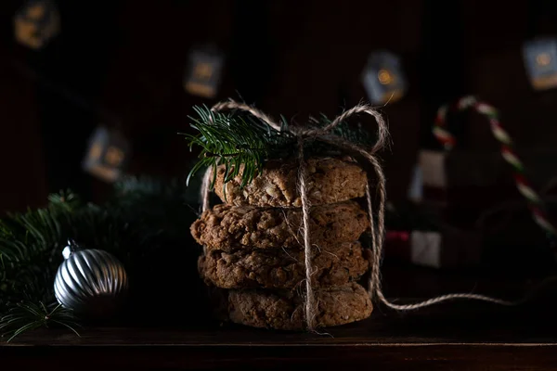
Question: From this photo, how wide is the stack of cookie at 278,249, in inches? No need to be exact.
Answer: Looks like 3 inches.

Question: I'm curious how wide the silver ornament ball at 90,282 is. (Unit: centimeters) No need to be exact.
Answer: Maybe 3 centimeters.

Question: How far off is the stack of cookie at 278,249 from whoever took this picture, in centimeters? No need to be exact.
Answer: It's about 45 centimeters away.

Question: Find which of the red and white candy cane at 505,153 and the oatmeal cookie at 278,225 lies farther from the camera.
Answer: The red and white candy cane lies farther out.

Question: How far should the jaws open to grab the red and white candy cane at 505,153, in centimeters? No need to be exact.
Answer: About 4 centimeters, judging by the image.

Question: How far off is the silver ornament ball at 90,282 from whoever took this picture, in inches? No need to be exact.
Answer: About 18 inches from the camera.

